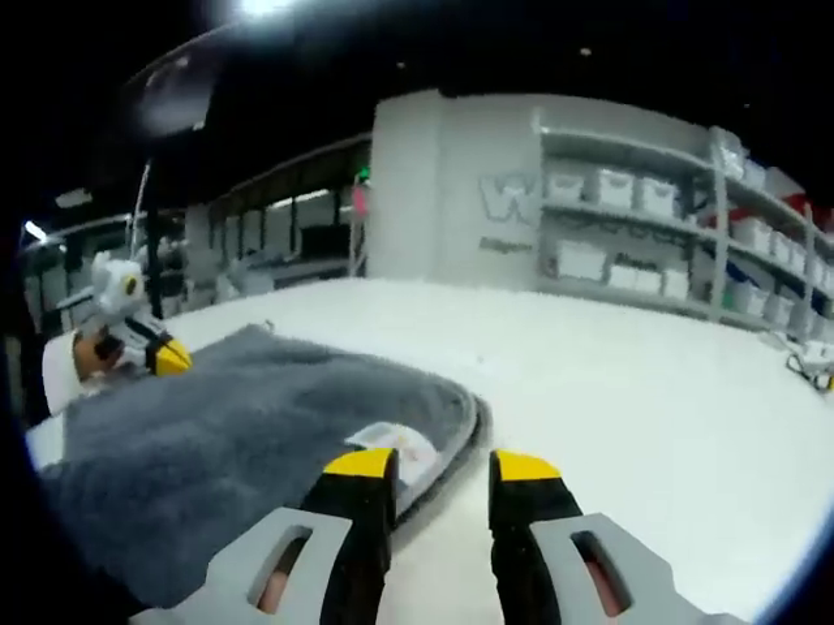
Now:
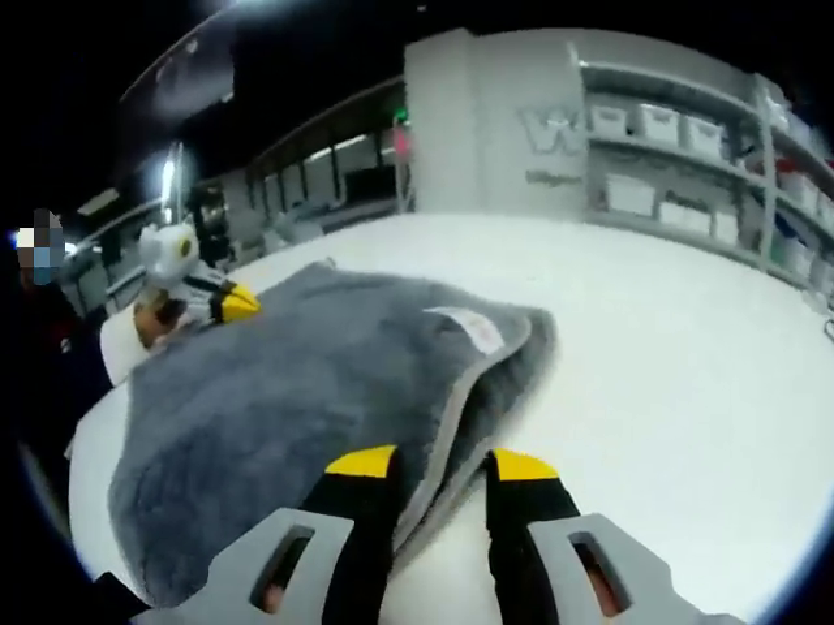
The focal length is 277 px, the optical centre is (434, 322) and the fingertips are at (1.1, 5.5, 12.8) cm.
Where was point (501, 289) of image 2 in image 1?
[444, 369]
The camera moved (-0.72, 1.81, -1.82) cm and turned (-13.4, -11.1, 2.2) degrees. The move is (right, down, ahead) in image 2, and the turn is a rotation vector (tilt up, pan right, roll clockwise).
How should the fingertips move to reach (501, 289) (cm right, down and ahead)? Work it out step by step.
Match in image 1: (444, 369)
Lens distortion: too large to triangulate
Depth by eye ≈ 31.2 cm
Right of the camera ≈ 7.7 cm
Down from the camera ≈ -3.8 cm
From the fingertips = (right, down, depth) - fingertips = (7.7, -3.8, 31.2) - (1.1, 5.5, 12.8) = (6.6, -9.3, 18.4) cm
Would closing now pinch that exact spot? no
